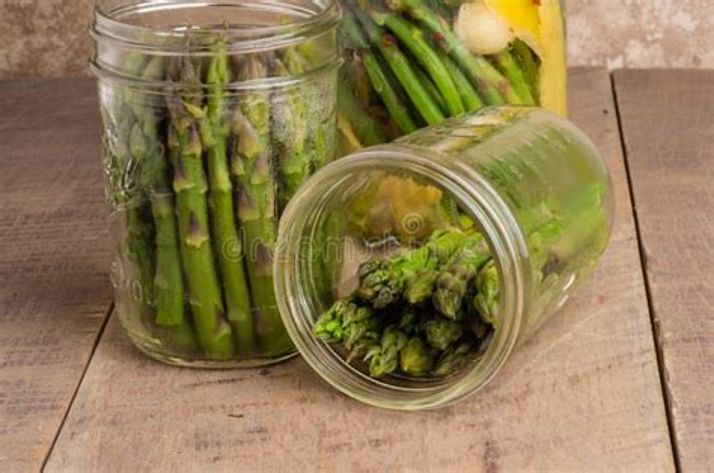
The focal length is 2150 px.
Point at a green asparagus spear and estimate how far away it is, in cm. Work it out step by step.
Location: (225, 201)
Edge pixels: (219, 41), (243, 351)
Apparent size = sqrt((243 - 219)**2 + (351 - 41)**2) = 311 px
Actual size ~ 10.4 cm
Depth = focal length * actual size / apparent size = 2150 * 10.4 / 311 = 71.9 cm
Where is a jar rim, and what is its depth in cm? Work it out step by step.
Location: (473, 204)
Edge pixels: (392, 143), (413, 408)
Apparent size = sqrt((413 - 392)**2 + (408 - 143)**2) = 266 px
Actual size ~ 8.7 cm
Depth = focal length * actual size / apparent size = 2150 * 8.7 / 266 = 70.3 cm
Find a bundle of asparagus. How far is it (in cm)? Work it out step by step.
Location: (211, 192)
Edge pixels: (193, 357), (223, 41)
Apparent size = sqrt((223 - 193)**2 + (357 - 41)**2) = 317 px
Actual size ~ 10.6 cm
Depth = focal length * actual size / apparent size = 2150 * 10.6 / 317 = 71.9 cm
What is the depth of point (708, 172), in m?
0.930
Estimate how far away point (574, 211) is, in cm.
74.8
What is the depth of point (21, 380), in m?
0.738
